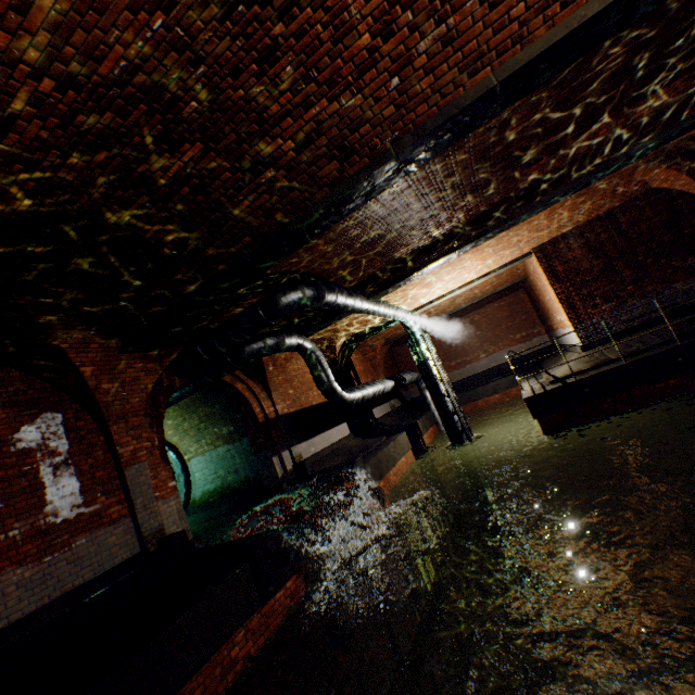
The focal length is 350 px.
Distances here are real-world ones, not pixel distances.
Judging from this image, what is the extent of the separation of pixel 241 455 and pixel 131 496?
5.41m

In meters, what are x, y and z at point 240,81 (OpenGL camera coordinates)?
(-0.97, 2.42, -3.16)

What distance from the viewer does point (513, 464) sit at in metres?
19.4

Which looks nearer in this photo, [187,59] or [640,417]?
[187,59]

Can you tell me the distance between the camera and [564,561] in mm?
10195

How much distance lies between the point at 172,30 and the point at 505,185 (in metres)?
6.57

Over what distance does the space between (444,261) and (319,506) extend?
7.19 m

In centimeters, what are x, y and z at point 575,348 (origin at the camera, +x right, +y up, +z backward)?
(828, -2, -1265)

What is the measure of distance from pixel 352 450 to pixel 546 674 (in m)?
7.70

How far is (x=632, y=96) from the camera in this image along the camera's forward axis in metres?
5.96

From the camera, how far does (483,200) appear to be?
7.47 meters

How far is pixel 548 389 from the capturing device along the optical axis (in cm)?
1021

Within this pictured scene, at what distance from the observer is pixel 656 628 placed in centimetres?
745

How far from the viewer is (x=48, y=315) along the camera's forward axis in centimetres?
527

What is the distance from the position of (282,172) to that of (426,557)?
1183 cm

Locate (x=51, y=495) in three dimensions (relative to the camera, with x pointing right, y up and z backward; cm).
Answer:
(-495, -248, -581)

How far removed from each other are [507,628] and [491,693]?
1918mm

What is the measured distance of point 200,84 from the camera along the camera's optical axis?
10.0 feet

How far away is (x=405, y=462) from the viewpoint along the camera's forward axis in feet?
42.8

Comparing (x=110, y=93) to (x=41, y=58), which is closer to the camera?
(x=41, y=58)

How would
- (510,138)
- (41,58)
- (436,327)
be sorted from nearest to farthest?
(41,58)
(510,138)
(436,327)

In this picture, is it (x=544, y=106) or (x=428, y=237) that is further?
(x=428, y=237)

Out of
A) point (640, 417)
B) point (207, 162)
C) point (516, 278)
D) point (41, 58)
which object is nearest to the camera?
point (41, 58)
